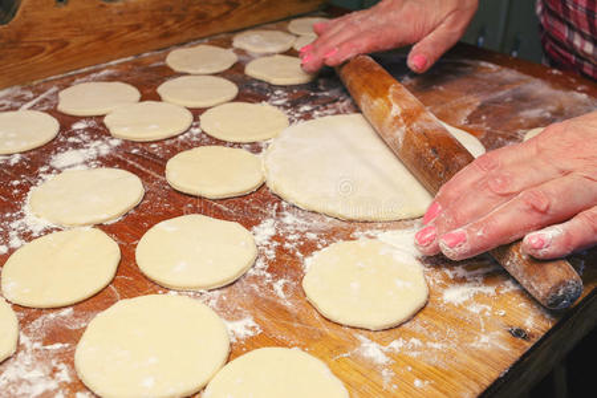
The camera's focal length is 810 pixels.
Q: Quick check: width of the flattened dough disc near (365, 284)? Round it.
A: 8 cm
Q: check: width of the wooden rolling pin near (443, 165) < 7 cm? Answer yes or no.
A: yes
